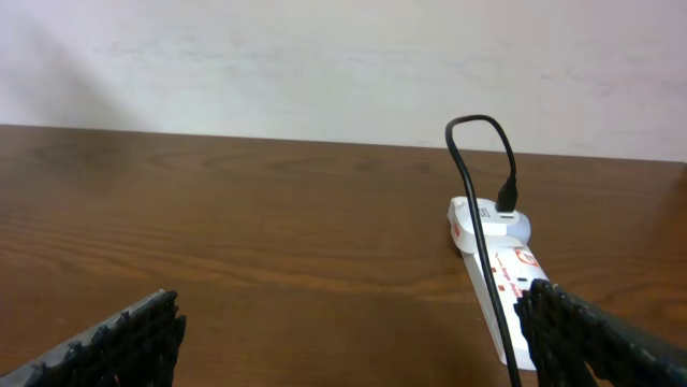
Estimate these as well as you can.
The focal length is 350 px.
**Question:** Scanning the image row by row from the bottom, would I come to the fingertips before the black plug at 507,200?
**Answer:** Yes

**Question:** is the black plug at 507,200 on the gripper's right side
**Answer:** Yes

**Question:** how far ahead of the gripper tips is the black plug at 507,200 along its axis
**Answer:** 233 millimeters

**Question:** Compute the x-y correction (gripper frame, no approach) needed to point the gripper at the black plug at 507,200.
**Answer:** Right by 160 millimeters, down by 76 millimeters

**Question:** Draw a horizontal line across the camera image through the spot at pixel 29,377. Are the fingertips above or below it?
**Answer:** Above

